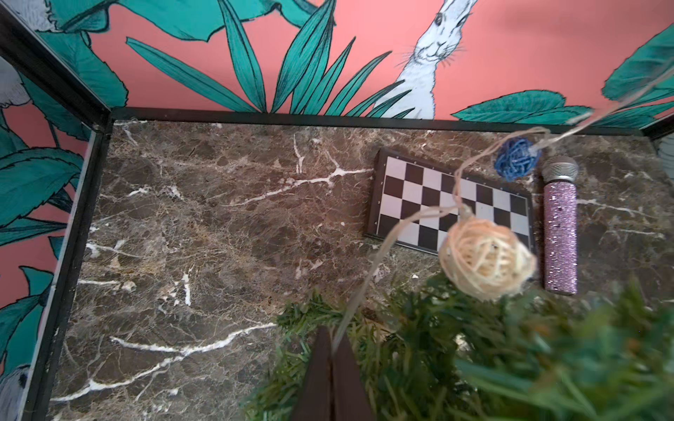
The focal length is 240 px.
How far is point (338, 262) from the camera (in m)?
0.36
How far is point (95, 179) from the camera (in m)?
0.35
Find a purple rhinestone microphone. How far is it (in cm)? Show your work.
Pixel: (560, 168)
Edges: (560, 156), (560, 293)
Apparent size = 293 - 156 = 137 px
Real size ~ 23.1 cm
Distance = focal length * real size / apparent size = 240 * 23.1 / 137 = 40.5 cm
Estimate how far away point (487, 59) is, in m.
0.38
